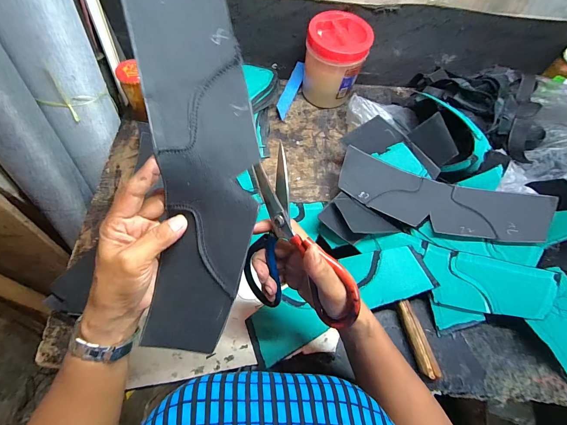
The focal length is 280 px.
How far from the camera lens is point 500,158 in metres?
0.52

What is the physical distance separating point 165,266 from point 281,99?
0.48m

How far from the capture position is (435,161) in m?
0.49

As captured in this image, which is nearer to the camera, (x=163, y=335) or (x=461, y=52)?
(x=163, y=335)

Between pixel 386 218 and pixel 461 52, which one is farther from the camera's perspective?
pixel 461 52

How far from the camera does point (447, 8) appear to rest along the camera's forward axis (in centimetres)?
59.1

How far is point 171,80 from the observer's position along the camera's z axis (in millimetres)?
224

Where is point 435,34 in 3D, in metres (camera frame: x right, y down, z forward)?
(0.322, -0.378, 0.633)

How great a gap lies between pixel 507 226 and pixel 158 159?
49.5 centimetres

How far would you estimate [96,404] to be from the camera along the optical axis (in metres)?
0.26

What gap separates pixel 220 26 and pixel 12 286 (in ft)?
2.99

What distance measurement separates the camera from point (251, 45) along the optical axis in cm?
66.0

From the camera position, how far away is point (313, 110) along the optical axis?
0.65 metres

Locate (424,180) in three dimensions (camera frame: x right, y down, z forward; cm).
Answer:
(23.3, -5.2, 48.7)

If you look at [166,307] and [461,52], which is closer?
[166,307]

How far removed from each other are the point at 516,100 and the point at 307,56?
0.44 m

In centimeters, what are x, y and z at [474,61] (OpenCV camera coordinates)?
(42.8, -34.1, 67.4)

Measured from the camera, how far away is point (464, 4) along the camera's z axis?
0.58 meters

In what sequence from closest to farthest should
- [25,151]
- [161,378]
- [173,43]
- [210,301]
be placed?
1. [173,43]
2. [210,301]
3. [161,378]
4. [25,151]

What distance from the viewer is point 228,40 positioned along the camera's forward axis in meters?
0.23

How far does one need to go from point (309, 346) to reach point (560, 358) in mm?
366

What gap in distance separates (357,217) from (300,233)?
21.5cm

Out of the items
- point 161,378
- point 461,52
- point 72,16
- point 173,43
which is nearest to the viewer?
point 173,43
